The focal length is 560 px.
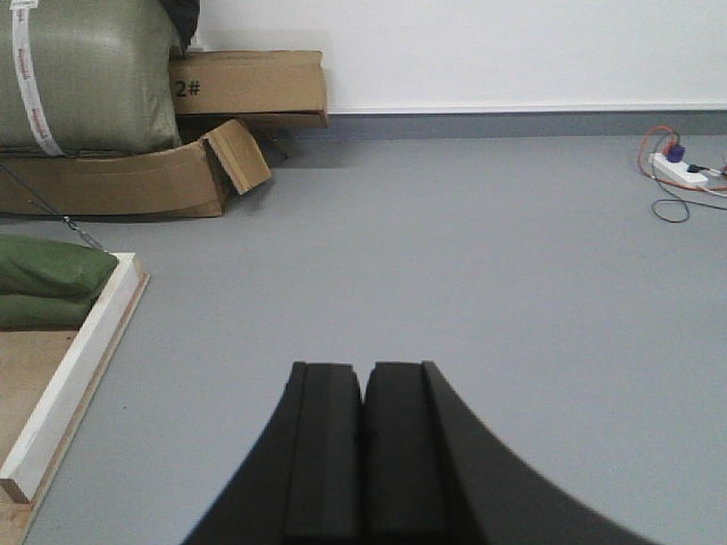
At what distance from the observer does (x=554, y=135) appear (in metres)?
2.275

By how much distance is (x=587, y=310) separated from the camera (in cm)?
146.3

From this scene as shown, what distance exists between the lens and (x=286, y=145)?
2240 mm

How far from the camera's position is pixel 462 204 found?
188.3cm

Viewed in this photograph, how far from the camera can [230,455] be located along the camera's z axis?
1.136 m

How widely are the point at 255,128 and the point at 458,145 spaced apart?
792mm

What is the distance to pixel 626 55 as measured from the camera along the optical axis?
209.1cm

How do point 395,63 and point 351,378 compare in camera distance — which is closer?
point 351,378

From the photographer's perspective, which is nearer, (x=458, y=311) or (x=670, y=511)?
(x=670, y=511)

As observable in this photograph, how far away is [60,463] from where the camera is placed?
1127 mm

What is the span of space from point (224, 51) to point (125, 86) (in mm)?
555

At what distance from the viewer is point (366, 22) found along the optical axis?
201.9cm

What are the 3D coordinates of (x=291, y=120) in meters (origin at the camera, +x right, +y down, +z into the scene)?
(-0.244, -0.456, 1.927)

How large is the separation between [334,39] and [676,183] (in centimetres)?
131.0

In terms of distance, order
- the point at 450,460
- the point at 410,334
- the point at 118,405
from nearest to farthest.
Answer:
the point at 450,460
the point at 118,405
the point at 410,334

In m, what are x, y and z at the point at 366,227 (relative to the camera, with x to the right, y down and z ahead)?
(0.011, -0.083, 1.782)

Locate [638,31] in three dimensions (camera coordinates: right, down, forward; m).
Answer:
(0.993, -0.802, 2.036)

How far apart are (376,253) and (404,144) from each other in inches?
28.61

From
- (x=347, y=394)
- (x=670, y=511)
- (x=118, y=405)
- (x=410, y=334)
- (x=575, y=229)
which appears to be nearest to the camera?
(x=347, y=394)

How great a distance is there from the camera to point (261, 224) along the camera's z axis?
1.809 metres

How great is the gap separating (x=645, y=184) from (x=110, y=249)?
5.830 ft

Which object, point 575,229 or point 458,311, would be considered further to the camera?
point 575,229

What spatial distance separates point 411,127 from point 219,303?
1146mm
